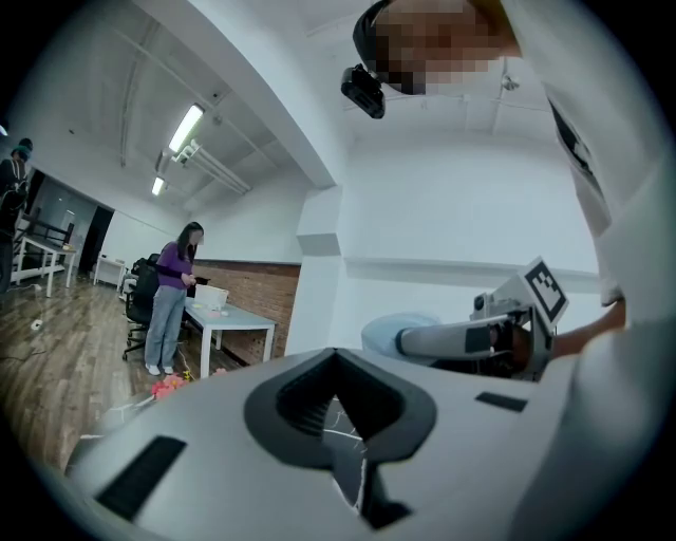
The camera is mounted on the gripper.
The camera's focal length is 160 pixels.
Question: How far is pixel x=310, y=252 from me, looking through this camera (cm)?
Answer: 147.1 cm

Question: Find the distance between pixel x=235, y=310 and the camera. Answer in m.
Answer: 1.803 m

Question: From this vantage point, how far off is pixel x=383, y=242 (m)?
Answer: 1.236 m

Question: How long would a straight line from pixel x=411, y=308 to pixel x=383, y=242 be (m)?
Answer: 0.565 m

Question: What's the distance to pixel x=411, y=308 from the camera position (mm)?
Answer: 1168 mm

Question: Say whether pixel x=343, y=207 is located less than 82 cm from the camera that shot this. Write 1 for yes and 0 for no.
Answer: 0

